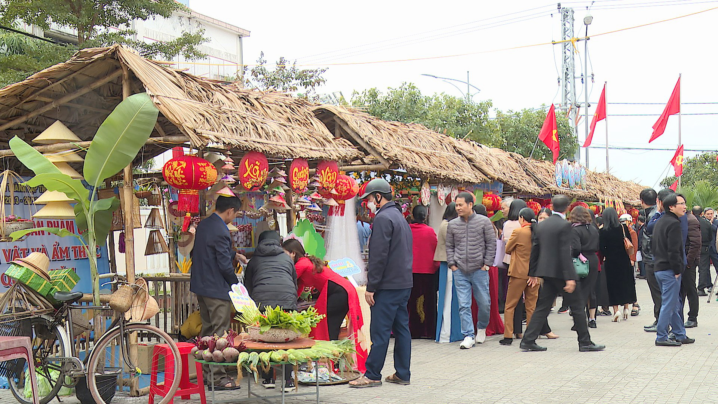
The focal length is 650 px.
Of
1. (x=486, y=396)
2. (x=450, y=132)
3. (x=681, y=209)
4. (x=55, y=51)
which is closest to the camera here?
(x=486, y=396)

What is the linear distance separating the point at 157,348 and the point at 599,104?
65.3 ft

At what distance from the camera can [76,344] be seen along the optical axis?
6.48m

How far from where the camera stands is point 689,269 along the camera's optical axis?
945cm

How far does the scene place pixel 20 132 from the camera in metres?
7.68

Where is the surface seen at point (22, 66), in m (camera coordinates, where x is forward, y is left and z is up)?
(15.12, 7.84, 3.17)

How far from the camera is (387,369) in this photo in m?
7.63

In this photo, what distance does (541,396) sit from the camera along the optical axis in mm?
6180

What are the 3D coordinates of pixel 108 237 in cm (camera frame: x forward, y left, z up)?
(790, 305, -43)

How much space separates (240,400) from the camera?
20.0ft

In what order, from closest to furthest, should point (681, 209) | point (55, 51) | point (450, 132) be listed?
point (681, 209) → point (55, 51) → point (450, 132)

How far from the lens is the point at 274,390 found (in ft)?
21.7

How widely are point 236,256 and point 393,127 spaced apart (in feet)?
17.0

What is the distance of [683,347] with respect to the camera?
8.67 m

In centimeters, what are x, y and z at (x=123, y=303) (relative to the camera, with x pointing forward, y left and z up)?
(572, 208, -90)

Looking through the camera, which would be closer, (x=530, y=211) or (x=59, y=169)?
(x=59, y=169)

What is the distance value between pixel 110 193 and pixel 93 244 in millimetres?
1642

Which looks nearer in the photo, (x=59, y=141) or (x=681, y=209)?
(x=59, y=141)

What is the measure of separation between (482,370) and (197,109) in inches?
170

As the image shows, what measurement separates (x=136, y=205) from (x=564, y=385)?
5282 mm

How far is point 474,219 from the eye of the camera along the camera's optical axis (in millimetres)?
9062

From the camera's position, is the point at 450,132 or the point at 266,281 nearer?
the point at 266,281

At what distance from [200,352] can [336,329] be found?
6.65 feet
